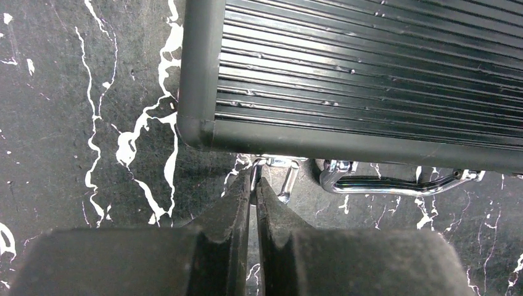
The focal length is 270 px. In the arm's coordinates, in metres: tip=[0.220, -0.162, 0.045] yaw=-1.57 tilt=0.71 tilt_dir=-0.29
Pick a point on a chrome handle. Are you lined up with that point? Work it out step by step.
Chrome handle: pixel (337, 184)
Spot straight below the gripper: (241, 167)
Gap right in the picture: about 0.067 m
Gap up in the picture: about -0.014 m
Picture right, in the arm's axes = (cos(yaw), sin(yaw)) = (cos(-1.57), sin(-1.57)) = (0.001, -1.000)
Picture up, in the arm's axes = (-sin(yaw), cos(yaw)) = (1.000, 0.001)
Move = gap right * picture right + gap up * picture up = 0.067 * (0.001, -1.000) + (-0.014) * (1.000, 0.001) = (-0.014, -0.067) m
Target = tip + move = (0.220, -0.162) + (-0.014, -0.067) = (0.206, -0.229) m
Length of the move = sqrt((-0.014)^2 + (-0.067)^2) = 0.068 m
Lined up (within 0.02 m)? 0.068 >= 0.02, so no
